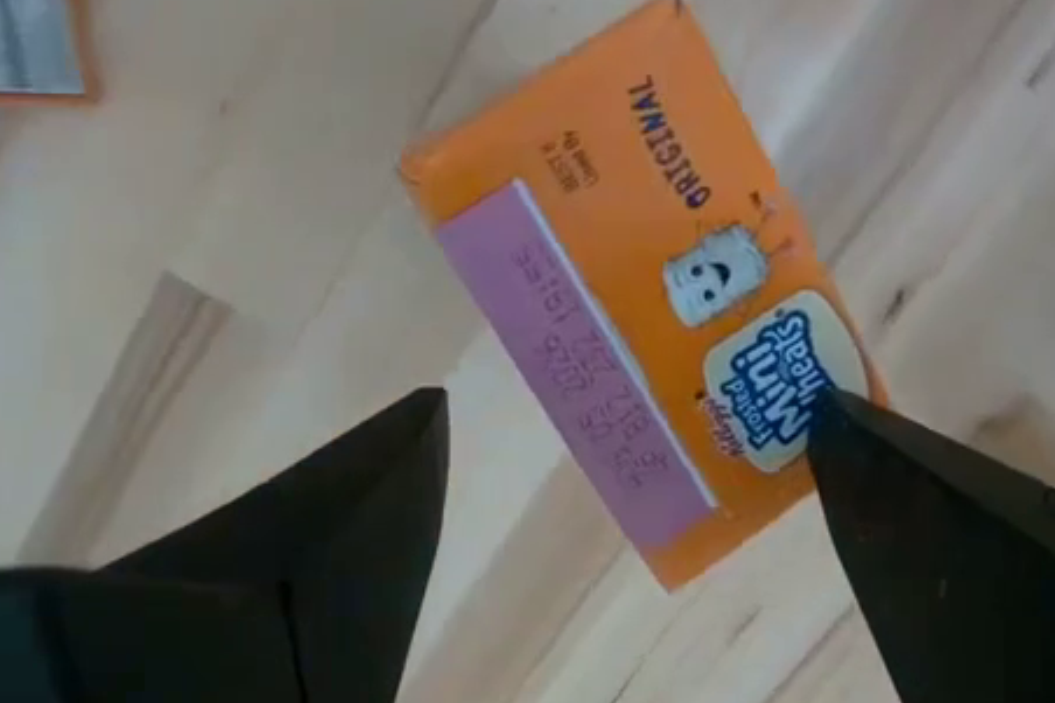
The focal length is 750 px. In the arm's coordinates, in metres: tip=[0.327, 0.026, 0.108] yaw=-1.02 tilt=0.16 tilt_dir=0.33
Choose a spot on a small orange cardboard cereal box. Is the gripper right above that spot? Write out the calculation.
Small orange cardboard cereal box: at (631, 314)
Where the gripper would land: (637, 420)
Error right in the image ≈ -0.001 m
Error up in the image ≈ 0.017 m
Image right, in the arm's axes = (cos(yaw), sin(yaw)) = (cos(-1.02), sin(-1.02)) = (0.523, -0.852)
Image up, in the arm's axes = (-sin(yaw), cos(yaw)) = (0.852, 0.523)
Move = error right × image right + error up × image up = -0.001 × (0.523, -0.852) + 0.017 × (0.852, 0.523) = (0.014, 0.010) m
Target = tip + move = (0.327, 0.026) + (0.014, 0.010) = (0.341, 0.036) m
Length of the move = √(0.014² + 0.010²) = 0.017 m
Lined up (within 0.02 m)? 0.017 < 0.02, so yes
